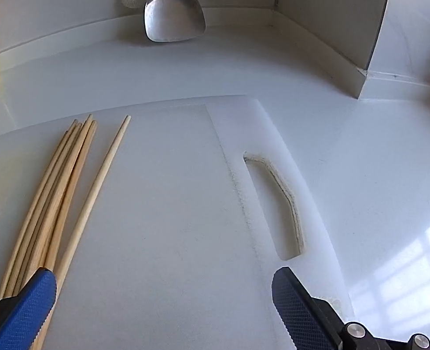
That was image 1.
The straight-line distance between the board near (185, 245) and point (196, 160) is 3.0 inches.
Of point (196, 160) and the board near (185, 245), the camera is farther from point (196, 160).
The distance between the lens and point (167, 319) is 5.6 inches.
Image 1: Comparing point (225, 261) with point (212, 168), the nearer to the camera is point (225, 261).
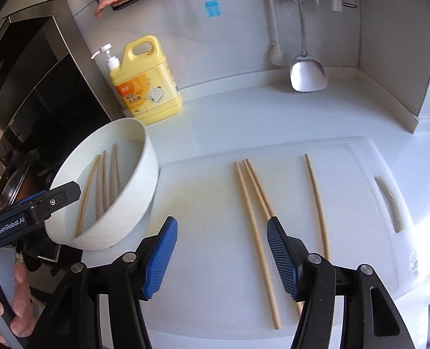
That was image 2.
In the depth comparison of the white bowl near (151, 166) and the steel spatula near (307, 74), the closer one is the white bowl.
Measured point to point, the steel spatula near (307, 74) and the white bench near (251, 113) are 6.9 inches apart.
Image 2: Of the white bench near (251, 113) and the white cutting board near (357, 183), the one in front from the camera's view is the white cutting board.
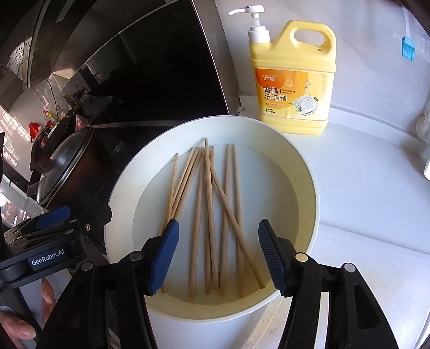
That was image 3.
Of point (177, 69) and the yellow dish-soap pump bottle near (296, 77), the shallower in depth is the yellow dish-soap pump bottle near (296, 77).
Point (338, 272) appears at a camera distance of 2.3 inches.
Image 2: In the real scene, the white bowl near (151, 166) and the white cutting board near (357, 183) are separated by 12.5 inches, point to point.
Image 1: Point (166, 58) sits 14.3 inches from the camera.
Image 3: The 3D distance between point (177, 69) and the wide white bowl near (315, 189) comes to 12.6 inches.
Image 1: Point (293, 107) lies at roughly 11.9 inches from the camera.
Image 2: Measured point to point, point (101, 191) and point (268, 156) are 12.5 inches apart.
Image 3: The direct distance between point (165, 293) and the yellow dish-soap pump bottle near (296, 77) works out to 14.2 inches.
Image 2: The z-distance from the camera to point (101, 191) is 12.7 inches.
